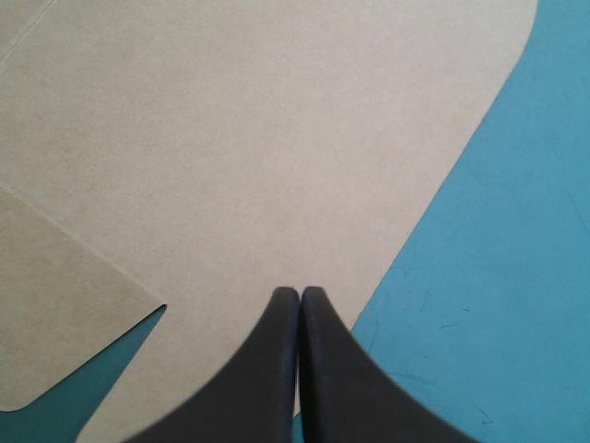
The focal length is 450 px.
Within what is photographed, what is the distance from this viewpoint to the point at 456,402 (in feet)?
0.903

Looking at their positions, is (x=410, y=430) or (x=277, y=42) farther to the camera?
(x=277, y=42)

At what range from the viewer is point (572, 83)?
338 mm

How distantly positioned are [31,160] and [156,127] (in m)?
0.079

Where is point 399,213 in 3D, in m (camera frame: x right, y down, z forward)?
(0.070, 0.009, 0.302)

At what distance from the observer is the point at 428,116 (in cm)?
32.1

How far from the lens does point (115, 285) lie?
0.275 metres

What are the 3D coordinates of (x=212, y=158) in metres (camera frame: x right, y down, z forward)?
(-0.054, -0.027, 0.299)

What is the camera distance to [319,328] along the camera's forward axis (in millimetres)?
95

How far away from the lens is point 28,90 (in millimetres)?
300

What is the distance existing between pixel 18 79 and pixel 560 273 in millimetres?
376

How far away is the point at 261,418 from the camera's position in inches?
2.53

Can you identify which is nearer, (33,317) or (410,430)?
(410,430)

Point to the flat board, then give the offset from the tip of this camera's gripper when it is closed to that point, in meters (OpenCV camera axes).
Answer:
(230,137), offset (-0.043, -0.074, 0.181)

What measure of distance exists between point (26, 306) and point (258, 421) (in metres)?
0.256

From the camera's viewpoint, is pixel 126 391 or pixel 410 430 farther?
pixel 126 391

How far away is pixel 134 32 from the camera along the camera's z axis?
315mm

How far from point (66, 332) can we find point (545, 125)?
34.2 centimetres
